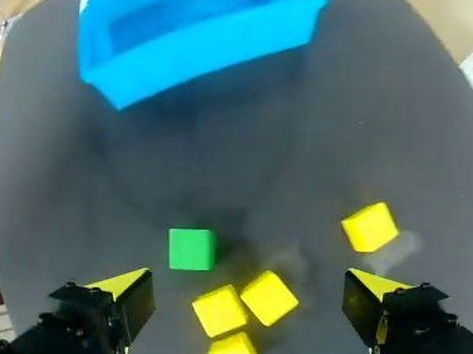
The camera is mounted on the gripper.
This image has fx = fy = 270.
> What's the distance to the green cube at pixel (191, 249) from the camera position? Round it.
18 centimeters.
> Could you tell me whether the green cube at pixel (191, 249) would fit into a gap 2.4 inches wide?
Yes.
